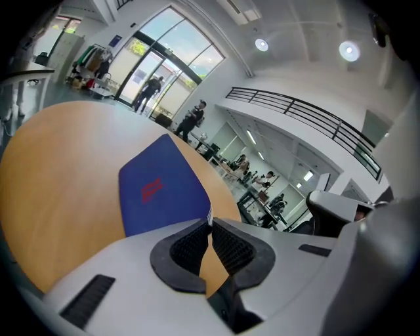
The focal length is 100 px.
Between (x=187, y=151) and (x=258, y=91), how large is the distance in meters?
3.81

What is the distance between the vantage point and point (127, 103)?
8.346ft

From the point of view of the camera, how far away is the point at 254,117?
2.55 m

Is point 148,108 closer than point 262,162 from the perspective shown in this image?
Yes

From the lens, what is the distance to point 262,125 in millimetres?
3022

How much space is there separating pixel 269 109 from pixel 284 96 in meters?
0.76

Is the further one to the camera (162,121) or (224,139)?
(224,139)

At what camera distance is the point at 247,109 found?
8.944ft

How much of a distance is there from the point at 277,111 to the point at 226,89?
2.54 meters

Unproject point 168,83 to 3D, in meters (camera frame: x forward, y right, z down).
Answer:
(2.767, -1.407, -3.150)

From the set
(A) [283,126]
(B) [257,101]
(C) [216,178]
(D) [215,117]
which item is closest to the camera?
(C) [216,178]

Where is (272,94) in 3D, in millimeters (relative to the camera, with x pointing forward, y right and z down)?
(2381, 2053, -2400)

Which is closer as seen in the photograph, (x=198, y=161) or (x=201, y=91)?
(x=198, y=161)

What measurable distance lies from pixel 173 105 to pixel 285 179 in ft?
21.87

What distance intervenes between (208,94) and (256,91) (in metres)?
1.84

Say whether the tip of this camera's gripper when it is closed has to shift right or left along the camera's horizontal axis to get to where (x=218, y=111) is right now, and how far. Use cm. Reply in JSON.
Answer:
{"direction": "right", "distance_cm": 48.4}

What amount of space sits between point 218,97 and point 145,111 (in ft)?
9.85

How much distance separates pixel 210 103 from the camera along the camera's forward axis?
12.273 ft

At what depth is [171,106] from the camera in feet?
11.10

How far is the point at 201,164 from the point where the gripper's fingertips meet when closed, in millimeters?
527

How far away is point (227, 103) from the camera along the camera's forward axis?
11.003 ft

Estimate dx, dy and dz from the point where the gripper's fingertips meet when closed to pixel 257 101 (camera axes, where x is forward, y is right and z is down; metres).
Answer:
(2.575, 1.642, -2.321)

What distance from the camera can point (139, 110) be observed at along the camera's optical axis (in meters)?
2.92

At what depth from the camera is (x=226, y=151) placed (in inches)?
230.43

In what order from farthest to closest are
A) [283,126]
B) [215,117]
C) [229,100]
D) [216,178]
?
[215,117] > [229,100] > [283,126] > [216,178]

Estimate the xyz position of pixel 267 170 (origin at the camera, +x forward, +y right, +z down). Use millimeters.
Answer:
(5171, 3378, 10)
